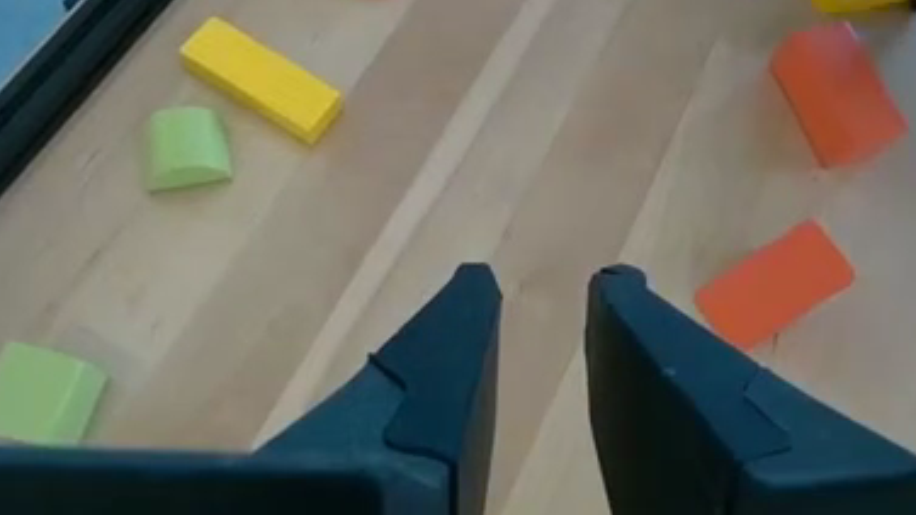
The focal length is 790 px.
### Grasp planning: width of the light green block at 188,142? Answer in cm. No need to be exact.
3

### How much distance separates the camera from the light green block at 188,142? Answer in cm. No need to be exact.
33

### depth from camera for the yellow block at 227,59
Answer in cm. No need to be exact.
35

